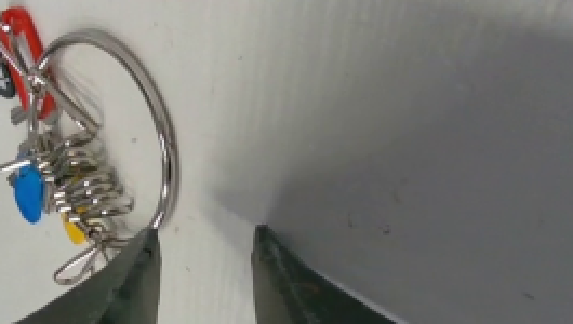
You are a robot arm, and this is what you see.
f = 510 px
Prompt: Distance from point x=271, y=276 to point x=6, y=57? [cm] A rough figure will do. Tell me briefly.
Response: I get 16 cm.

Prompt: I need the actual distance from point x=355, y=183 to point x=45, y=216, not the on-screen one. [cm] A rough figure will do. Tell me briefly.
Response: Around 19 cm, point to point.

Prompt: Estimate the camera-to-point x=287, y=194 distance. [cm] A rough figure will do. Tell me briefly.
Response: The depth is 14 cm.

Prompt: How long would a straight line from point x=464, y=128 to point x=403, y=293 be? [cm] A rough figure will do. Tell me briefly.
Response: Approximately 4 cm.

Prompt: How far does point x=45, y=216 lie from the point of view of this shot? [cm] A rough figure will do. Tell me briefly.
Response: The camera is 25 cm from point x=45, y=216.

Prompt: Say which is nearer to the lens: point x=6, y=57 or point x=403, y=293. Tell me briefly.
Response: The closer one is point x=403, y=293.

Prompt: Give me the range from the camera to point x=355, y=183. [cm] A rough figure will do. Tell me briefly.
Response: Depth: 13 cm.

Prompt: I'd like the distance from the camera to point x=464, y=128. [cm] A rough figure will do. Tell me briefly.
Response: It's 11 cm away.

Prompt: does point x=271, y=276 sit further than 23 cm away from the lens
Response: No.

